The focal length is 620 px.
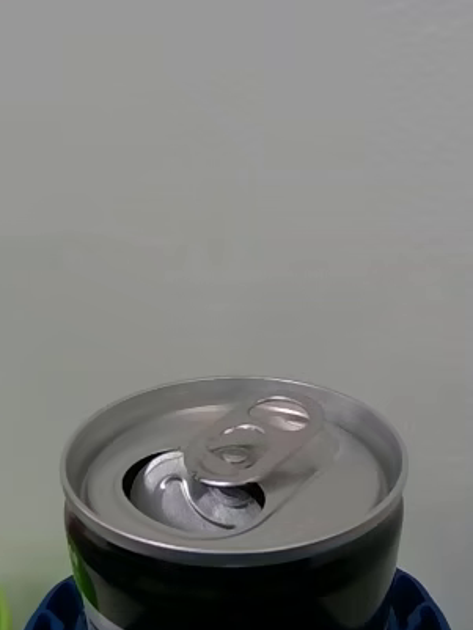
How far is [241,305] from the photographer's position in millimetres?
247

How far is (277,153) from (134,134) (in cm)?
6.0

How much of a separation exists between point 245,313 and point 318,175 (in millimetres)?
60

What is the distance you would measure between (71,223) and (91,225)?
11 mm

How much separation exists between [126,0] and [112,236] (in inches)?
3.46

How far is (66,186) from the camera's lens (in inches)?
10.59

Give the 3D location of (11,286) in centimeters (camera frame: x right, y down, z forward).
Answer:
(-11.0, -1.4, 30.3)

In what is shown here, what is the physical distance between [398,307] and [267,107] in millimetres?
83

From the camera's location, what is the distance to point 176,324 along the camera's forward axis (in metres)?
0.265

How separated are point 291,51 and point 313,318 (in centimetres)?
9.2

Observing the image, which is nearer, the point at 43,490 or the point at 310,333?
the point at 310,333

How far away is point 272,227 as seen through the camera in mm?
233

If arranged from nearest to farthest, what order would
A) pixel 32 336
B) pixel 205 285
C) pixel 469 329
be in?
pixel 469 329 < pixel 205 285 < pixel 32 336

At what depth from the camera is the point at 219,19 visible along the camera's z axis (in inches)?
8.77

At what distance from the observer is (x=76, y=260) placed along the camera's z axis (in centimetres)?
28.0

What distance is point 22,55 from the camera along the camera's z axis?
26.1 cm

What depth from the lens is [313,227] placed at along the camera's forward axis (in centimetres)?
22.6

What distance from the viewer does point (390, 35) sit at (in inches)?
7.99

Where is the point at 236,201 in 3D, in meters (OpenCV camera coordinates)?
(0.000, -0.042, 0.236)

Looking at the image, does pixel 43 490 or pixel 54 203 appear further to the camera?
pixel 43 490

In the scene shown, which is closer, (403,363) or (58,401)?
(403,363)

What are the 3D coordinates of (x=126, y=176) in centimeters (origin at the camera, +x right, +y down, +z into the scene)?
(-4.4, -5.5, 25.4)

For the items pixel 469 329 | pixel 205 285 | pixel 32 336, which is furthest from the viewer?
pixel 32 336
